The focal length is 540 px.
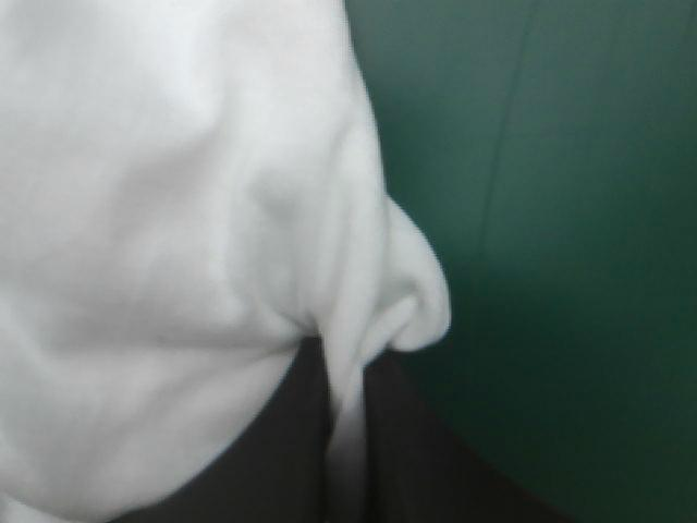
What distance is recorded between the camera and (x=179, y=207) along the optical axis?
0.338ft

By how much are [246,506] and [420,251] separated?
57 mm

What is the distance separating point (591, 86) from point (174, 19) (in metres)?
0.079

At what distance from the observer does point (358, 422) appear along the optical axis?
9.6 centimetres

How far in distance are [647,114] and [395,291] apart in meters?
0.060

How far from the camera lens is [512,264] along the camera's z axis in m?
0.112

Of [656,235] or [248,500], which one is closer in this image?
[248,500]

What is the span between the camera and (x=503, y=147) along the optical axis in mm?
107

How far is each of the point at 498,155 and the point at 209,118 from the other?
56mm

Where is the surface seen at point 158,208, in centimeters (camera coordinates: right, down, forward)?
(-3.5, -0.5, 10.3)

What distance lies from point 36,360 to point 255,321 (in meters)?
0.046

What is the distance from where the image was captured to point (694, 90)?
105 millimetres

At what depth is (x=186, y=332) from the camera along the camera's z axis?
0.107 meters

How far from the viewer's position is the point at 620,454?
0.122m

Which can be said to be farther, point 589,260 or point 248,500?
point 589,260

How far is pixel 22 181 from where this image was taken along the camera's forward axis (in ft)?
0.341

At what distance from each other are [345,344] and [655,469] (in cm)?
8.0

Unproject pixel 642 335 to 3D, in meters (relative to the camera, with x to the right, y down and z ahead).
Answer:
(0.063, 0.021, 0.116)

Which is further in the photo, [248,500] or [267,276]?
[267,276]

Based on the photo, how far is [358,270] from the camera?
0.324ft

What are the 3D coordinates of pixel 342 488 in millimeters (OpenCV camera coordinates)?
(0, 45, 97)
